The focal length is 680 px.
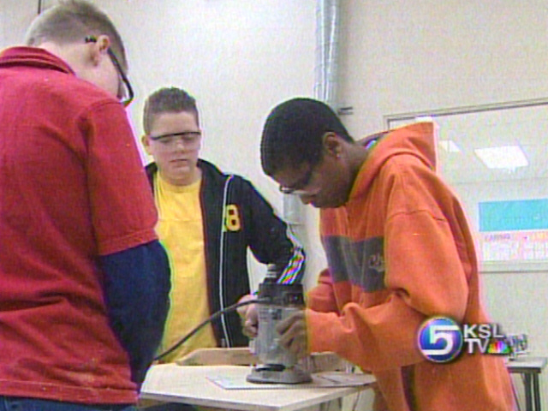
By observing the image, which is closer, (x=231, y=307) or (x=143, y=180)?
(x=143, y=180)

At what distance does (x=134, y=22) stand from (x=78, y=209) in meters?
1.82

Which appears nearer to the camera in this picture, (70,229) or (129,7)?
(70,229)

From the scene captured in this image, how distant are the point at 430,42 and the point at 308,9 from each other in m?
0.53

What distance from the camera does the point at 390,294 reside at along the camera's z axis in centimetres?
91

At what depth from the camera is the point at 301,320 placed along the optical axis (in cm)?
100

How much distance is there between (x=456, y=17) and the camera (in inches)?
109

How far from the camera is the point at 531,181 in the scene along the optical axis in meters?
2.59

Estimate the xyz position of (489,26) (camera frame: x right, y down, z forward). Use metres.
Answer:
(0.87, -0.73, 2.73)

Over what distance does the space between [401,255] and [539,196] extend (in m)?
1.89

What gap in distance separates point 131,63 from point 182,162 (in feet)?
1.96

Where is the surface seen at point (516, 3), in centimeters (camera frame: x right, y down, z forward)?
(96, -80, 268)

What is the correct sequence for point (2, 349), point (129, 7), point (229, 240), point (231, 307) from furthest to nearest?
point (129, 7)
point (229, 240)
point (231, 307)
point (2, 349)

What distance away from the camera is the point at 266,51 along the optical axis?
2.65 meters

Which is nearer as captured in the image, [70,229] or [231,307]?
[70,229]

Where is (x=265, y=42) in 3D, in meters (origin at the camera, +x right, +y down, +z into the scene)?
(-0.03, -0.64, 2.65)

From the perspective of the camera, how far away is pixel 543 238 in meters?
2.55

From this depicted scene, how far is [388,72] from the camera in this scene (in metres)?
2.80

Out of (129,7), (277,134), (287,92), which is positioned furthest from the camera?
(287,92)

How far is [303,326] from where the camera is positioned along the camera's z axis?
100cm

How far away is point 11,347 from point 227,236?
3.00 feet

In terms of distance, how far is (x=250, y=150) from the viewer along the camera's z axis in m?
2.49

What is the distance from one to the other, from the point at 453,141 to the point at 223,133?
3.00ft
